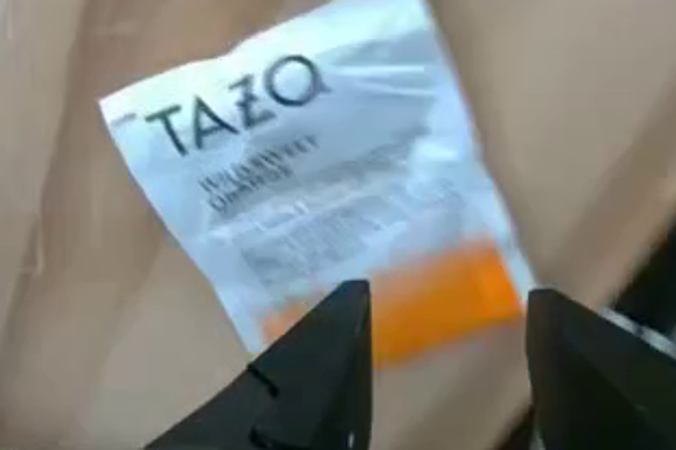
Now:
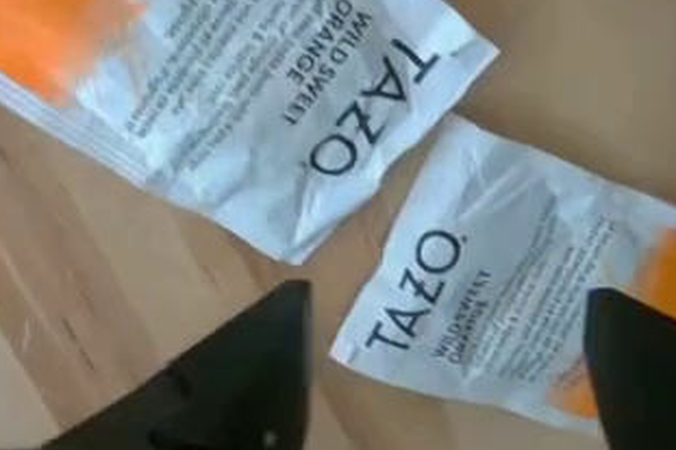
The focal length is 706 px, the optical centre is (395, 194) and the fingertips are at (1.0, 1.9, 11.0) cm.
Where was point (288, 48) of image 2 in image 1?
out of view
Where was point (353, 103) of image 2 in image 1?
out of view
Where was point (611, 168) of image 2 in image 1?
[489, 143]
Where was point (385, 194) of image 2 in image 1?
out of view
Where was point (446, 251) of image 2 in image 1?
[302, 87]
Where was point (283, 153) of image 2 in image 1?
out of view
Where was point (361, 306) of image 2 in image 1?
[175, 77]
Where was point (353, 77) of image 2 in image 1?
out of view
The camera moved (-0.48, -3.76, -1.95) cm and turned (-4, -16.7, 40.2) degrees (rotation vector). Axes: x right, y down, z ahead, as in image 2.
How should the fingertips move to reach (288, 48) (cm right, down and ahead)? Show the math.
Match in image 1: out of view, so can't triangulate
Estimated depth ≈ 12.9 cm
Right of the camera = (x - centre x) × depth / focal length = (288 - 395) × 12.9 / 706 = -2.0 cm
Down from the camera = (y - centre y) × depth / focal length = (48 - 194) × 12.9 / 706 = -2.7 cm
Offset = (right, down, depth) - fingertips = (-2.0, -2.7, 12.9) - (1.0, 1.9, 11.0) = (-3.0, -4.6, 1.9) cm
Between the fingers? no
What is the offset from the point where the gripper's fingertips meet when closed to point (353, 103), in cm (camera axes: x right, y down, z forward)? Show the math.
Match in image 1: out of view, so can't triangulate
Estimated depth ≈ 13.5 cm
Right of the camera = (x - centre x) × depth / focal length = (353 - 395) × 13.5 / 706 = -0.8 cm
Down from the camera = (y - centre y) × depth / focal length = (103 - 194) × 13.5 / 706 = -1.7 cm
Offset = (right, down, depth) - fingertips = (-0.8, -1.7, 13.5) - (1.0, 1.9, 11.0) = (-1.8, -3.6, 2.5) cm
Between the fingers? no
